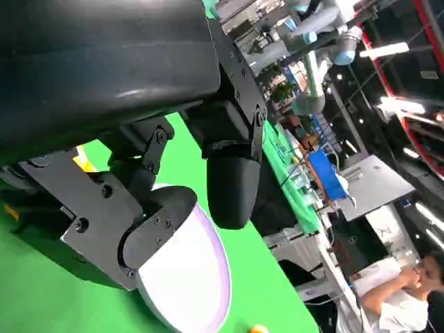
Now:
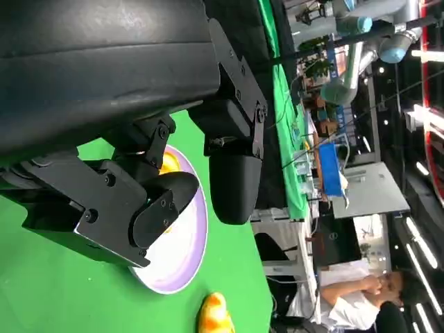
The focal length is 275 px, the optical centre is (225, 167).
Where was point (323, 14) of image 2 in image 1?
[271, 40]
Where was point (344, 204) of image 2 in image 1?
[352, 204]
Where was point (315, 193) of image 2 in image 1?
[320, 203]
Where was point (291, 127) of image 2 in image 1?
[276, 145]
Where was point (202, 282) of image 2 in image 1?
[238, 318]
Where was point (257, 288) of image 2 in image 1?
[296, 313]
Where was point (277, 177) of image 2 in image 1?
[278, 196]
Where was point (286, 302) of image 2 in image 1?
[330, 325]
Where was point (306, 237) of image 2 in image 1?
[327, 248]
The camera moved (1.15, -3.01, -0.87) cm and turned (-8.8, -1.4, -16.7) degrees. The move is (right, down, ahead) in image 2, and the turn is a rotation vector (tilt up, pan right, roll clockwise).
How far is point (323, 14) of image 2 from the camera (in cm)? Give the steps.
Same point in image 1: (271, 40)
Lens distortion: small
Corrected for the turn = (271, 40) rotated by (8.8, 1.4, 16.7) degrees = (326, 6)
Disparity in y = 6 − 14 = -8 px, too small to triangulate
Depth by eye ≈ 145.1 cm
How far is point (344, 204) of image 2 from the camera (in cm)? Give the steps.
Same point in image 1: (352, 204)
Lens distortion: small
Corrected for the turn = (352, 204) rotated by (8.8, 1.4, 16.7) degrees = (348, 198)
Disparity in y = 198 − 204 = -6 px, too small to triangulate
Depth by eye ≈ 140.6 cm
